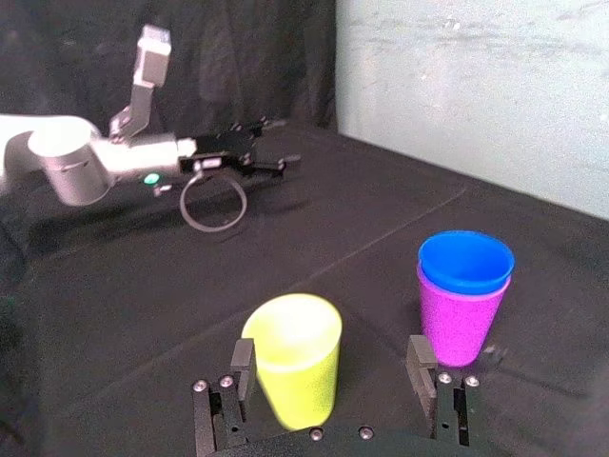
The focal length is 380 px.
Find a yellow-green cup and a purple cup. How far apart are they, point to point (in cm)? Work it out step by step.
Yellow-green cup: pixel (295, 328), depth ≈ 27.4 cm
Purple cup: pixel (455, 319), depth ≈ 26.5 cm
Offset across the image ≈ 11.4 cm
Depth offset = 27.4 - 26.5 = 0.9 cm
Total distance = sqrt(offset across the image^2 + depth offset^2) = sqrt(11.4^2 + 0.9^2) = 11.4 cm
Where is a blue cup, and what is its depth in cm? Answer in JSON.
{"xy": [463, 262], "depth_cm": 30.7}
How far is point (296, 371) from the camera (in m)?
0.216
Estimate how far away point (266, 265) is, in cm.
44.3
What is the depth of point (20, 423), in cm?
29.6
